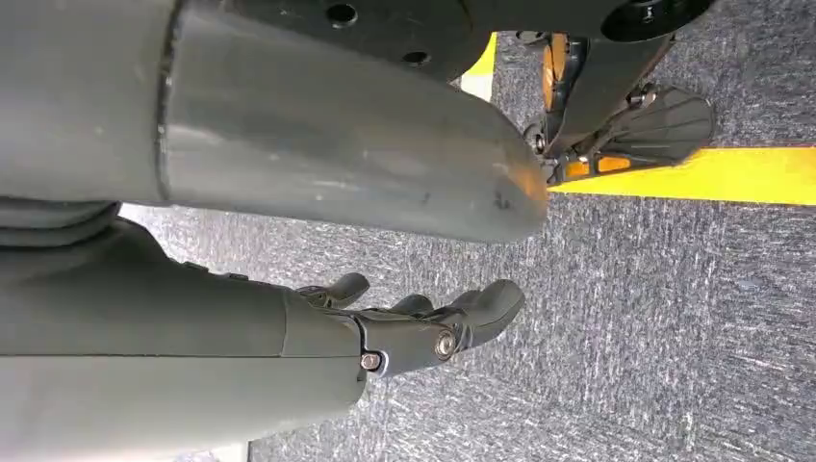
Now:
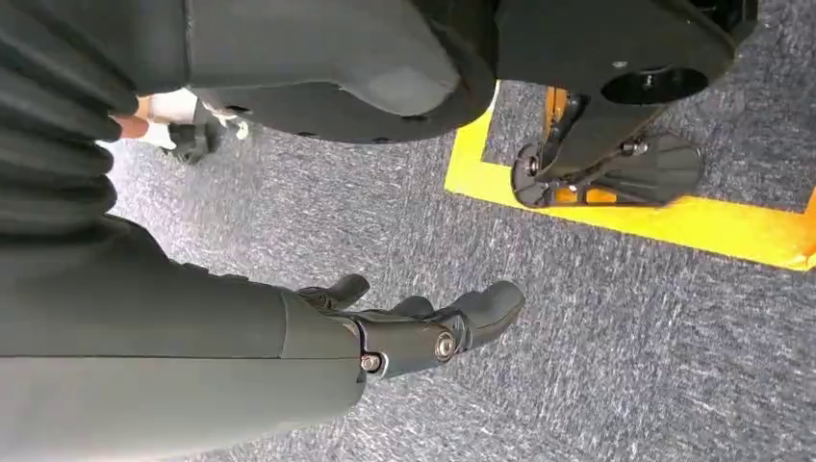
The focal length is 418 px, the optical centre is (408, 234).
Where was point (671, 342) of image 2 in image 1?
[710, 301]
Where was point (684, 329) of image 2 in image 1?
[722, 286]
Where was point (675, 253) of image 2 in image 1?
[700, 209]
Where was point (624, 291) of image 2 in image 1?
[653, 256]
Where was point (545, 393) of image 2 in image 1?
[586, 374]
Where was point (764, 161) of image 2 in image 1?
[779, 100]
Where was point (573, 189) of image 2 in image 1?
[583, 160]
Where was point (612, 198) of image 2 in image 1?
[625, 164]
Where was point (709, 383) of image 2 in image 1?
[759, 338]
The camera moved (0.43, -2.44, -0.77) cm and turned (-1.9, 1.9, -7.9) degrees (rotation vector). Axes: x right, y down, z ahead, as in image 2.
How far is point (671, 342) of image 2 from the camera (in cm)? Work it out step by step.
Match in image 1: (710, 301)
Lens distortion: small
Corrected for the turn = (710, 301) rotated by (1.9, -1.9, 7.9) degrees = (677, 324)
Parallax in y = 324 - 342 = -18 px
Pixels from centre = 324 - 234 = 90 px
Depth = (focal length * move down - pixels from centre * move ahead) / parallax = (418 * (-2.44) - 90 * (-0.77)) / (-18) = (-1019.92 - (-69.3)) / (-18) = -950.62 / (-18) = 52.8 cm
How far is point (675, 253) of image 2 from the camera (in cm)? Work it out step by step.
Match in image 1: (700, 209)
Lens distortion: small
Corrected for the turn = (700, 209) rotated by (1.9, -1.9, 7.9) degrees = (682, 234)
Parallax in y = 234 - 253 = -19 px
Pixels from centre = 234 - 234 = 0 px
Depth = (focal length * move down - pixels from centre * move ahead) / parallax = (418 * (-2.44) - 0 * (-0.77)) / (-19) = (-1019.92 - 0) / (-19) = -1019.92 / (-19) = 53.7 cm
